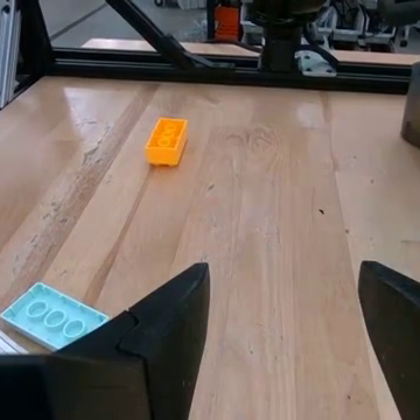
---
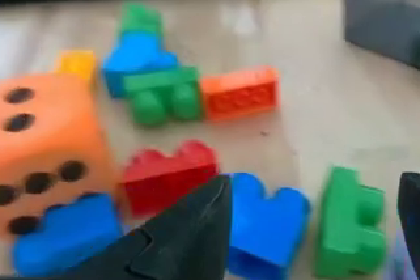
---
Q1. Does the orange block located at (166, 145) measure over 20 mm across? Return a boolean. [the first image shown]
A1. true

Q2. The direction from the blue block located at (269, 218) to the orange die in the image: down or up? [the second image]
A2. up

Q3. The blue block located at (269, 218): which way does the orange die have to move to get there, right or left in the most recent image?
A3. right

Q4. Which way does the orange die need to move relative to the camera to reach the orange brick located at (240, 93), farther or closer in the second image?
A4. farther

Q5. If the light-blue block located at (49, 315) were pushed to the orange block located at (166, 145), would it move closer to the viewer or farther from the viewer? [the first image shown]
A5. farther

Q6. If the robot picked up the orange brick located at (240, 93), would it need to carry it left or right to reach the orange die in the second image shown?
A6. left

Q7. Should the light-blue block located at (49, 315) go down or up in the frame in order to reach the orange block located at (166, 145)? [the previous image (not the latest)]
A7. up

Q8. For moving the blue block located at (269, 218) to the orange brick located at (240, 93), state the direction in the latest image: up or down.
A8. up

